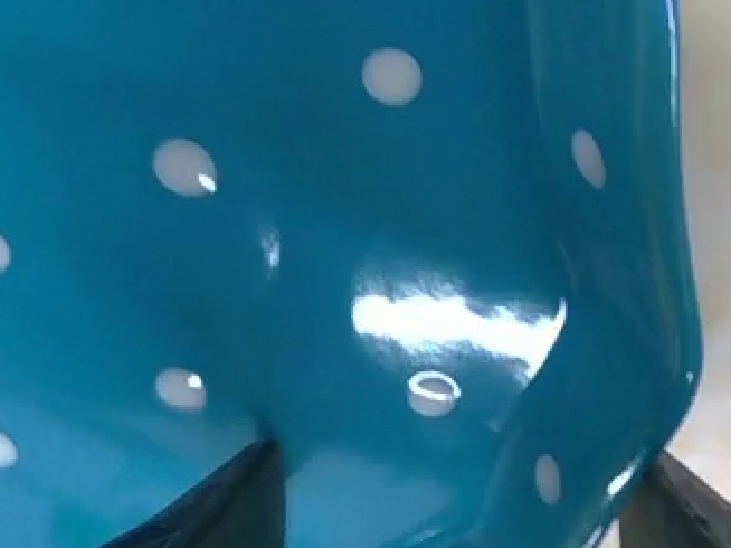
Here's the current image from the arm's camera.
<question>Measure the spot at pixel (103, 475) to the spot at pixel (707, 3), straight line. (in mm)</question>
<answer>124 mm.</answer>
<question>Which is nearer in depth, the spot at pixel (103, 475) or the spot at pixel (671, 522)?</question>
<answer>The spot at pixel (671, 522).</answer>
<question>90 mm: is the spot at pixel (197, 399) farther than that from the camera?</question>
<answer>Yep.</answer>
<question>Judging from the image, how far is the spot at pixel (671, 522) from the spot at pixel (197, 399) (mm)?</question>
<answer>83 mm.</answer>
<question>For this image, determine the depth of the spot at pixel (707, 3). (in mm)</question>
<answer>113 mm.</answer>
